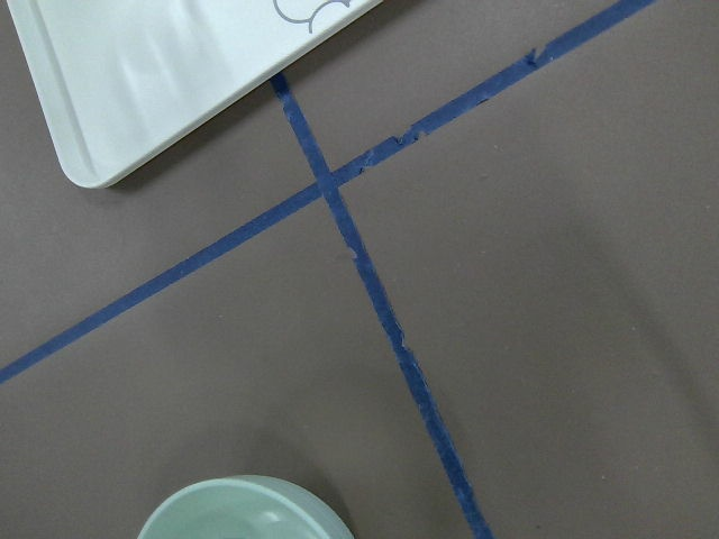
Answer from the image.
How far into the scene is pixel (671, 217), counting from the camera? 247 millimeters, roughly.
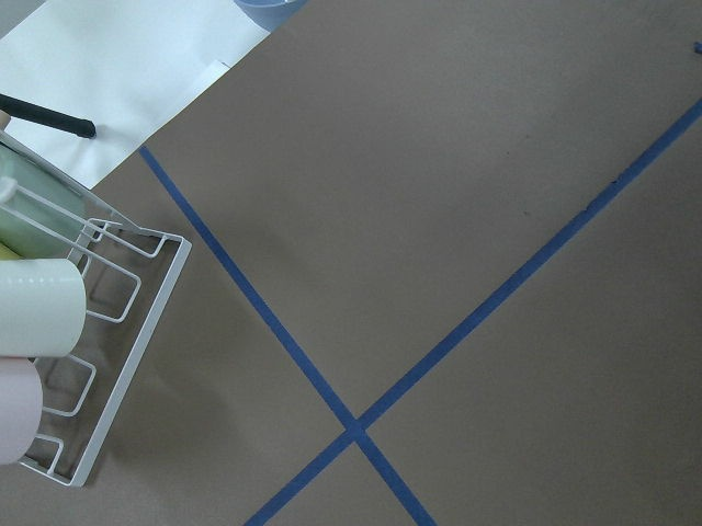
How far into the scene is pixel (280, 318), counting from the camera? 422 millimeters, roughly.
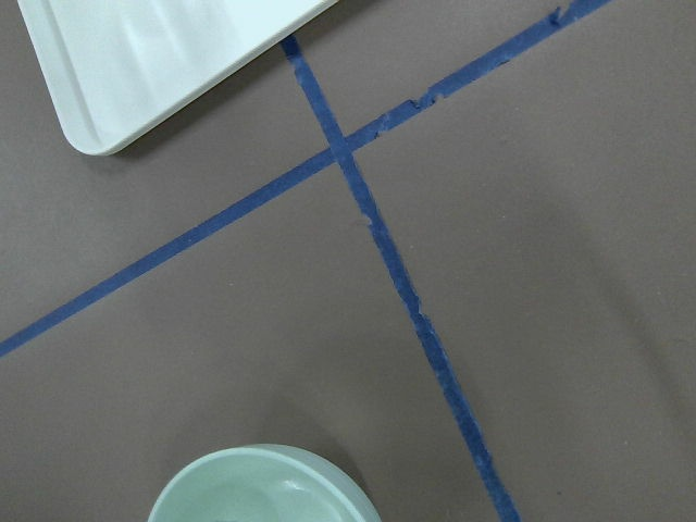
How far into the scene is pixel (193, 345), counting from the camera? 321 millimeters, roughly.
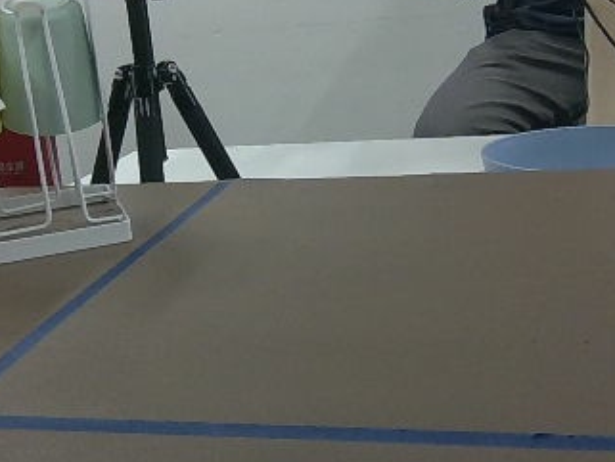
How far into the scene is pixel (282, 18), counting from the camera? 2568 millimeters, roughly.
